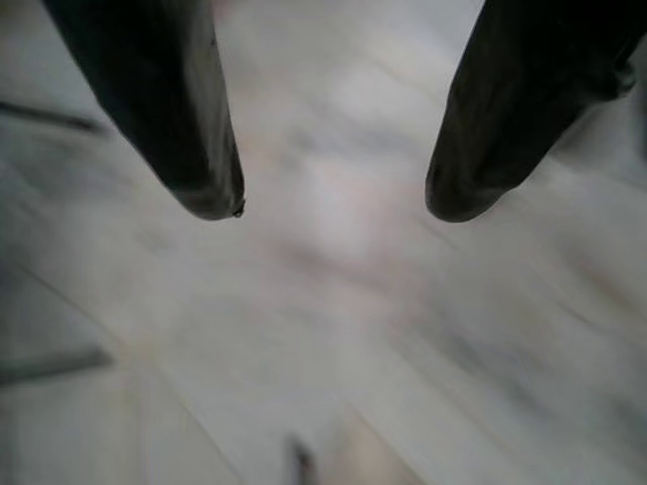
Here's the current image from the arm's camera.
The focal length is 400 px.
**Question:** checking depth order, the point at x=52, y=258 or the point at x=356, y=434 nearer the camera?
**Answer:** the point at x=356, y=434

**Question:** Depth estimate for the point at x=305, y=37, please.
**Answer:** 32.0 inches

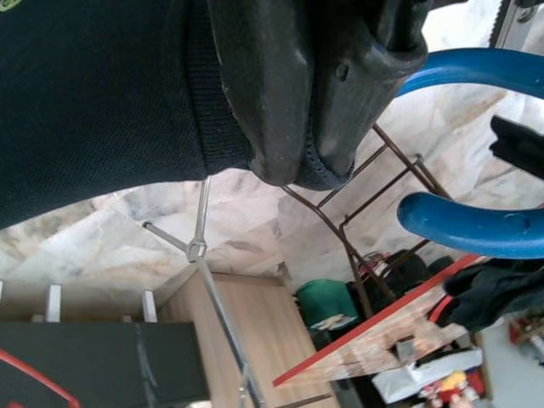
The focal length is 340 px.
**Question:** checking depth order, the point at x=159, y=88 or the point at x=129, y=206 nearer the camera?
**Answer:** the point at x=159, y=88

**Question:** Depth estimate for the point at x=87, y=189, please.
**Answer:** 5.0 inches

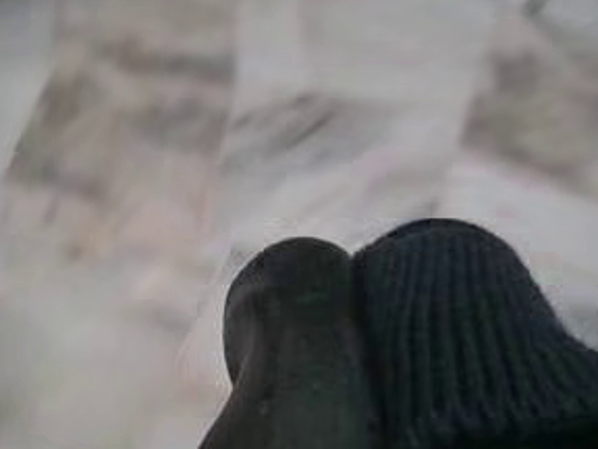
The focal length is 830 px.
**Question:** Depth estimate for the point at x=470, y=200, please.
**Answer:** 37.8 inches

